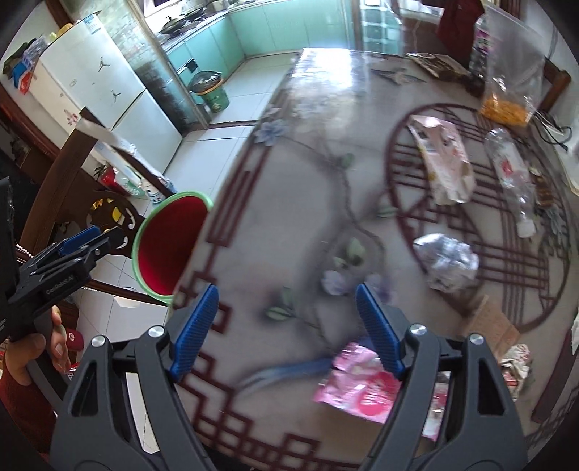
Tell me the distance from the viewpoint to the spot at pixel (205,276). Use meters. Digits only. Answer: 0.28
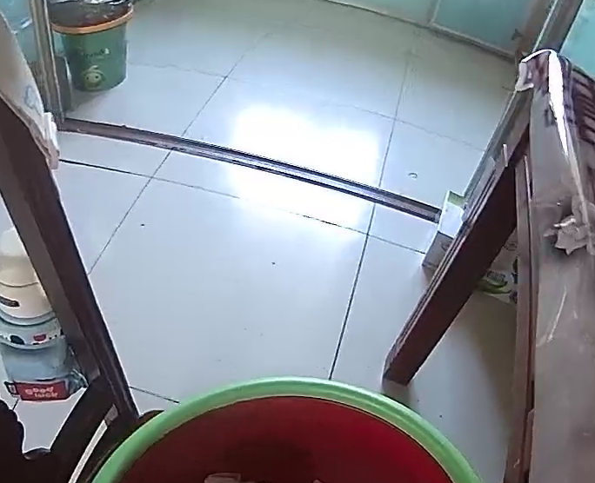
Tell me the distance from the viewpoint to the spot at pixel (214,13). Use meters. Digits only. Answer: 2.19
